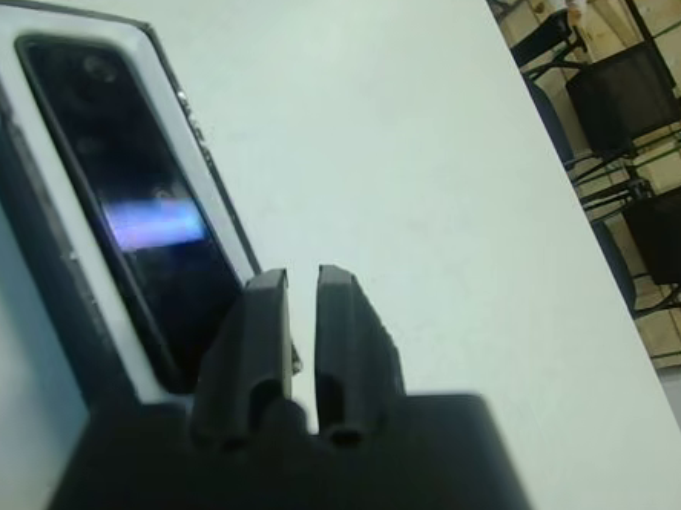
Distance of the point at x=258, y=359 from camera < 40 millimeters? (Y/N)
N.
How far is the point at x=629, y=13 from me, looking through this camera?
About 2524 millimeters.
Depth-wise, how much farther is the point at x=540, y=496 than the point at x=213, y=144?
75 millimeters.
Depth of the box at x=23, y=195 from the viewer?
I'd estimate 91 millimeters.
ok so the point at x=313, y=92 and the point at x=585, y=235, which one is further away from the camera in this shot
The point at x=585, y=235.
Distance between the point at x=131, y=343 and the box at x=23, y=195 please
Around 39 millimeters.
